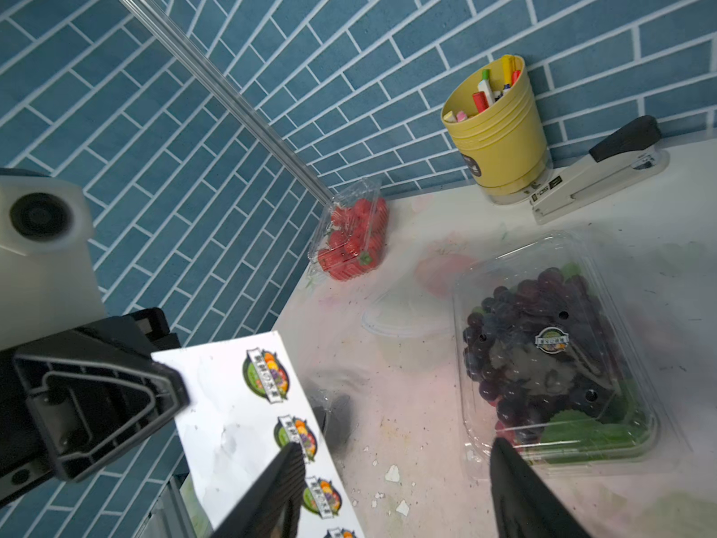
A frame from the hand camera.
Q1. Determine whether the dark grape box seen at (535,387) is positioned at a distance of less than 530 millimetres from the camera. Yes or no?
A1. yes

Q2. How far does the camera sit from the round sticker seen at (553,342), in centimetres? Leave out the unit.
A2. 23.5

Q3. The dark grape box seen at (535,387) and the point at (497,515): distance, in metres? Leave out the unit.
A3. 0.189

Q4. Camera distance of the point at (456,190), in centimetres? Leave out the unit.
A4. 57.3

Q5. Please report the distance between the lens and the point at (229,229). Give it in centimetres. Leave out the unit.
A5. 76.2

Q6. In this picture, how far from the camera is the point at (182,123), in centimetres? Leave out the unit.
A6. 69.9

